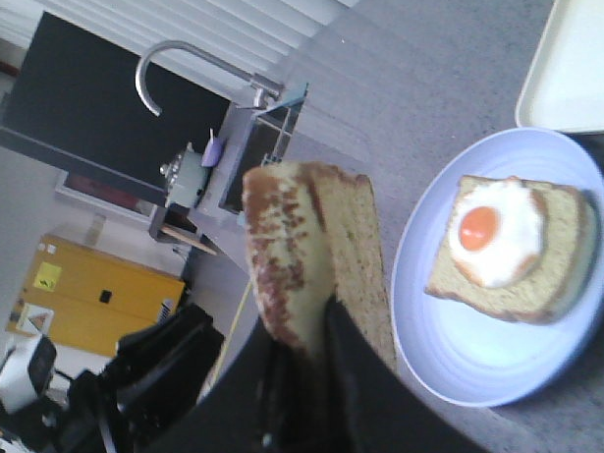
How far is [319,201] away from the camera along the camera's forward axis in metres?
0.104

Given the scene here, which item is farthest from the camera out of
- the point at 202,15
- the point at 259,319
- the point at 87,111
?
the point at 87,111

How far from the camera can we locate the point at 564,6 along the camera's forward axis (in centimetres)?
43.4

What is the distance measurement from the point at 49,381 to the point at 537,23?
21.71 inches

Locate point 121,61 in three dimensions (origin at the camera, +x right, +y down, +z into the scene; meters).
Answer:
(-0.776, -0.709, 2.062)

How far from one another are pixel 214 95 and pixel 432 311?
1919 mm

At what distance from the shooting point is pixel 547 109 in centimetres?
41.6

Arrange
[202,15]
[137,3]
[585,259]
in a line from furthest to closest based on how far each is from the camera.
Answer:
[137,3] → [202,15] → [585,259]

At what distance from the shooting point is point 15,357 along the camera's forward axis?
402 mm

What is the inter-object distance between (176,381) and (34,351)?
12.4 centimetres

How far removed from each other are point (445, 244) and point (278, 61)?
1269mm

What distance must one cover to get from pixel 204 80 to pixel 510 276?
1.930 meters

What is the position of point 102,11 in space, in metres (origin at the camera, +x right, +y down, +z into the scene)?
(-0.714, -0.770, 1.716)

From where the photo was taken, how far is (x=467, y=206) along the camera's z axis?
42.1 centimetres

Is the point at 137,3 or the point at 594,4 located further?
the point at 137,3

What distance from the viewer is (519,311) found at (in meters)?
0.348

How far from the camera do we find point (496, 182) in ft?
1.322

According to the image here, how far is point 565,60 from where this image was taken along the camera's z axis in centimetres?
41.7

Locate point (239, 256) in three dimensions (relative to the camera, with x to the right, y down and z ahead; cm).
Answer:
(-15.3, 7.4, 117.3)

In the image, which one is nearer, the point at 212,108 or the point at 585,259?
the point at 585,259

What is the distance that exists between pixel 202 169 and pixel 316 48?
95.1 centimetres

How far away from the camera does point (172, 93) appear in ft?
6.983

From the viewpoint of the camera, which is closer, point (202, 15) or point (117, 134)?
point (202, 15)
